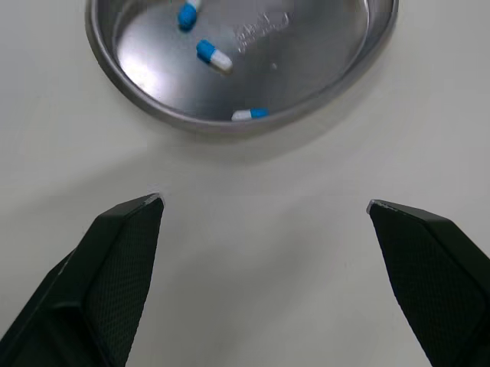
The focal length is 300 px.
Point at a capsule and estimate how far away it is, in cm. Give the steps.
Location: (208, 53)
Edge pixels: (198, 45), (231, 70)
Span in the image = √((231 - 198)² + (70 - 45)²) = 41 px
Actual span ≈ 2.2 cm
Distance = focal length × actual span / span in the image = 300 × 2.2 / 41 = 16.1 cm
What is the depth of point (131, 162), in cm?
14.6
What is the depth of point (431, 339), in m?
0.07
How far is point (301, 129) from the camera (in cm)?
16.6
